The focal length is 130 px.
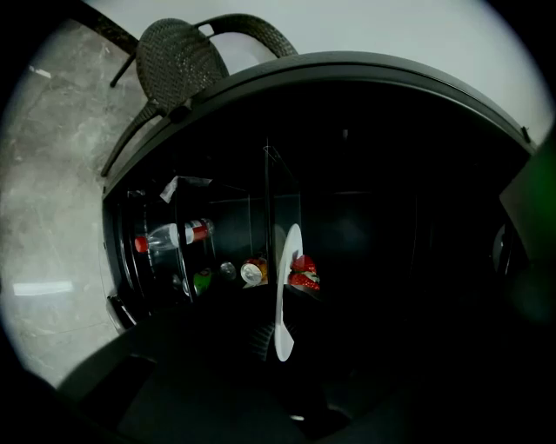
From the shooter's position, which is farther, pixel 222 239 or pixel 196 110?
pixel 222 239

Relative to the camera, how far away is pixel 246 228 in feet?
1.258

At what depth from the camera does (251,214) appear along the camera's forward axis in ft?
1.237

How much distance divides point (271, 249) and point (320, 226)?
0.246m

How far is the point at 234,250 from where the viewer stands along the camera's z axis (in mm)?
401

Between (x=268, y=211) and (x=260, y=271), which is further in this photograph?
(x=260, y=271)

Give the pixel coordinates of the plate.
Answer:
(285, 278)

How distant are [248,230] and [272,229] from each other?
276 mm

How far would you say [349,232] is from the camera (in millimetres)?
316

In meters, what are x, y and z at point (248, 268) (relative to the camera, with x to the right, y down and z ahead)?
(-0.070, 0.111, 0.296)

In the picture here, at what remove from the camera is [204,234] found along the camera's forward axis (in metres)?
0.356

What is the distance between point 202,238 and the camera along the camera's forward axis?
1.160 feet

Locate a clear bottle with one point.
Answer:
(170, 236)

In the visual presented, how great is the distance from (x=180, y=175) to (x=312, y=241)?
32.0cm

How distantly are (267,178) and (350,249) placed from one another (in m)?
0.307

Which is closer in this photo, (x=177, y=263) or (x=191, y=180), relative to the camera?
(x=191, y=180)

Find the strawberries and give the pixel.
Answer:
(303, 267)

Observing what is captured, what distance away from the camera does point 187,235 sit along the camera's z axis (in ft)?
1.032

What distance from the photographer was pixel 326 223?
0.331 meters

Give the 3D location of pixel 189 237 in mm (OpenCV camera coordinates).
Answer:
(-242, 43, 318)
